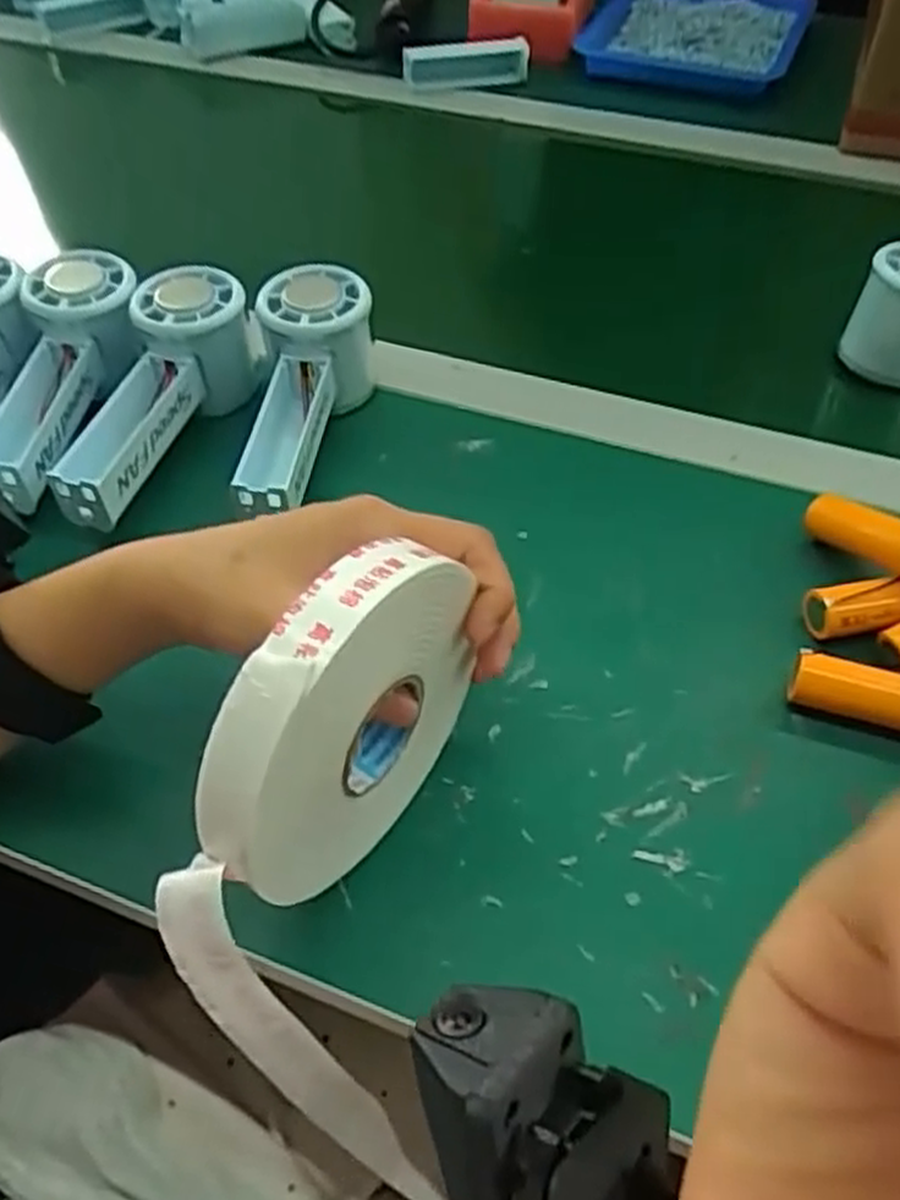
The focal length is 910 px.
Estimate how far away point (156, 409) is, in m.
0.428
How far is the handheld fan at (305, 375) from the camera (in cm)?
45.5
